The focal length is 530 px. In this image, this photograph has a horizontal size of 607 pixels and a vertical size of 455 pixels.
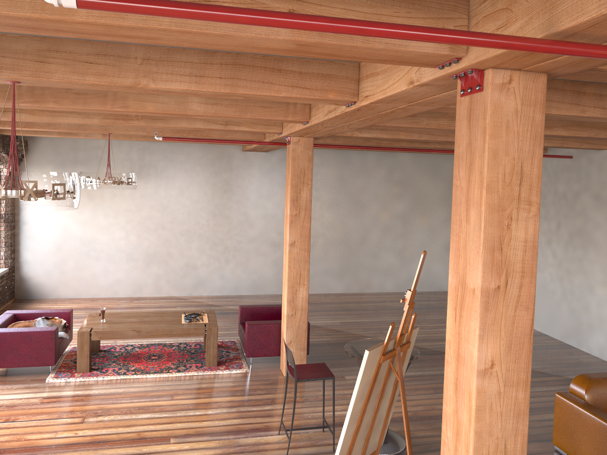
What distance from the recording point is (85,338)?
21.7ft

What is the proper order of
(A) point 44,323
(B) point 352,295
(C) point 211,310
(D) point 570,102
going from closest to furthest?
1. (D) point 570,102
2. (A) point 44,323
3. (C) point 211,310
4. (B) point 352,295

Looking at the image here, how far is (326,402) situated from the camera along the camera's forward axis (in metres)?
6.02

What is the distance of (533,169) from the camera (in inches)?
94.2

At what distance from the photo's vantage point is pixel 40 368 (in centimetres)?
677

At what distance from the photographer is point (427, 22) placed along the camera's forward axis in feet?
7.35

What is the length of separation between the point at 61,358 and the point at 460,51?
682 centimetres

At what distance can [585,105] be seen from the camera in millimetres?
4133

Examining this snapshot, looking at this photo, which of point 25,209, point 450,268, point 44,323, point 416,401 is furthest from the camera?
point 44,323

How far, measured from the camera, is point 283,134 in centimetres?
655

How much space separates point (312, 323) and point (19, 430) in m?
5.05

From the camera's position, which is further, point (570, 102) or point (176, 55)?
point (570, 102)

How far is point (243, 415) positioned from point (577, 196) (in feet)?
20.4

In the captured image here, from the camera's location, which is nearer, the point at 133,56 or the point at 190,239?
the point at 133,56

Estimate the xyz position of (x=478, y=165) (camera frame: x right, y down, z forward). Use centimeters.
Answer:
(80, -17, 240)

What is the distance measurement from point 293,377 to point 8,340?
12.3 ft

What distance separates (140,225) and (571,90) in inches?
342

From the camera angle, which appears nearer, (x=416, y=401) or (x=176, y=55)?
(x=176, y=55)

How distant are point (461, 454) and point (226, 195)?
29.7 ft

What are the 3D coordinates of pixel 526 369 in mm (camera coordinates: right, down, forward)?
(1036, 777, 2444)

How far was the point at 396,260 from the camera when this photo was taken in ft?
39.6

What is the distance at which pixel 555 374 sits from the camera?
7137mm

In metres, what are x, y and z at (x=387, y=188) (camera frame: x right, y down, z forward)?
(1.92, -0.34, 11.91)
